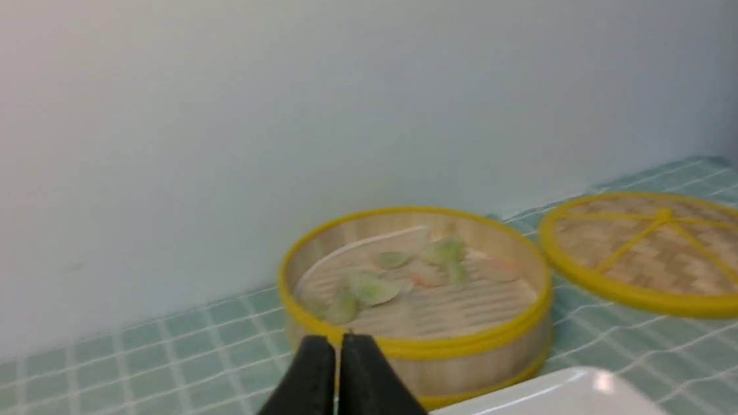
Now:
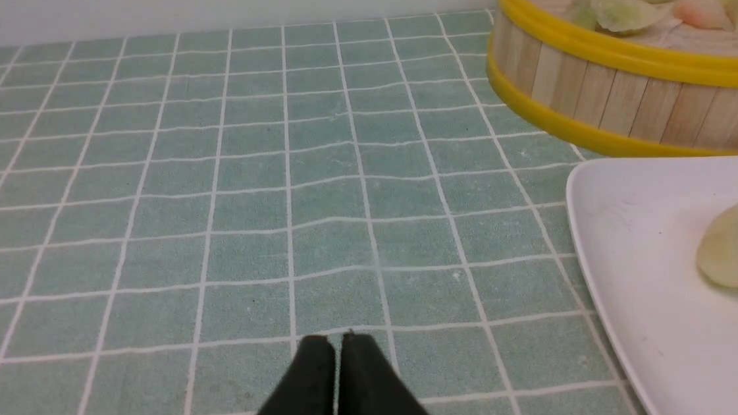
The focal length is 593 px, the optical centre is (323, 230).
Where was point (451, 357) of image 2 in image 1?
out of view
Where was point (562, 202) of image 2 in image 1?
out of view
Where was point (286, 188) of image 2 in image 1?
out of view
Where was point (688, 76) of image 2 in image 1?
[418, 356]
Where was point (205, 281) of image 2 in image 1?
out of view
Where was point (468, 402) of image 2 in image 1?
out of view
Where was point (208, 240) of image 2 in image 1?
out of view
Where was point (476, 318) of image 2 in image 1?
out of view
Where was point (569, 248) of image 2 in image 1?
out of view
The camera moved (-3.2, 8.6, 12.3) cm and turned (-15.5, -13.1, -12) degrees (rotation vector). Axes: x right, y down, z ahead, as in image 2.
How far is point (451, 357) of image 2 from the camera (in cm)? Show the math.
In image 1: out of view, so can't triangulate
Depth by eye ≈ 27.7 cm
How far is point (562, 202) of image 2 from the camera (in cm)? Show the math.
In image 1: out of view, so can't triangulate
Depth by eye ≈ 35.2 cm
